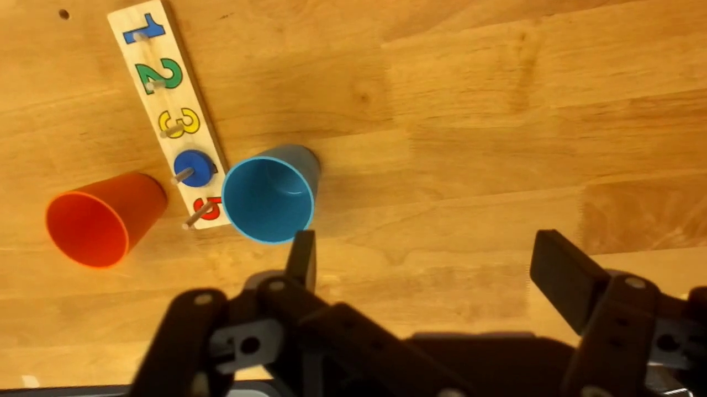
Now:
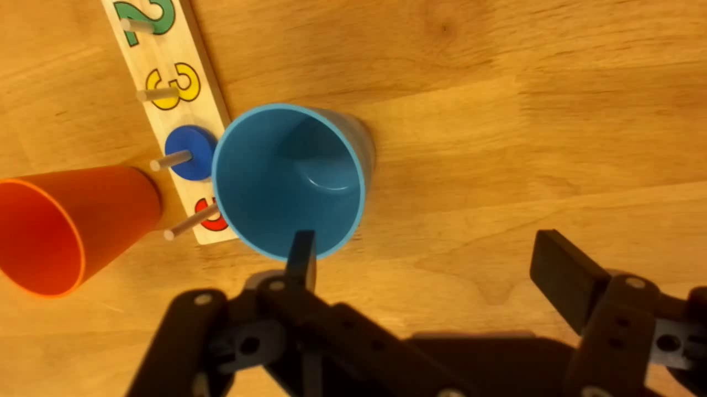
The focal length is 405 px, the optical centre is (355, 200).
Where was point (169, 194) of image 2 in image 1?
[171, 193]
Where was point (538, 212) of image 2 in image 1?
[420, 209]
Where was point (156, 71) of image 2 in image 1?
[166, 112]
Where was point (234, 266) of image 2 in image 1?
[220, 243]
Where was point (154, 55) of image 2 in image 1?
[165, 102]
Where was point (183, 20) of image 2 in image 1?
[187, 80]
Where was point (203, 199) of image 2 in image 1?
[200, 199]
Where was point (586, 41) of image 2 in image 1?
[444, 111]
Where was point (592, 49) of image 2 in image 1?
[448, 116]
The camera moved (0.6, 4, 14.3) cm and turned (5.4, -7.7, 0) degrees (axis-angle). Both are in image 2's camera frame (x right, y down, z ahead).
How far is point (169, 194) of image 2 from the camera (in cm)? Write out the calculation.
Same point in image 1: (171, 193)
Lens distortion: small
Without the rotation = (171, 193) rotated by (-5.4, 7.7, 0) degrees = (233, 231)
Disparity in x = 233 - 169 = 64 px
Pixels from centre = 233 - 355 = -122 px
Depth = (focal length × move right - pixels from centre × move ahead) / disparity = (405 × 0.6 - (-122) × 14.3) / 64 = (243 - (-1744.6)) / 64 = 1987.6 / 64 = 31.1 cm
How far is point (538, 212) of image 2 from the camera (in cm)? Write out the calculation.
Same point in image 1: (420, 209)
Lens distortion: small
Without the rotation = (420, 209) rotated by (-5.4, 7.7, 0) degrees = (478, 248)
Disparity in x = 478 - 538 = -60 px
Pixels from centre = 478 - 355 = 123 px
Depth = (focal length × move right - pixels from centre × move ahead) / disparity = (405 × 0.6 - 123 × 14.3) / (-60) = (243 - 1758.9) / (-60) = -1515.9 / (-60) = 25.3 cm
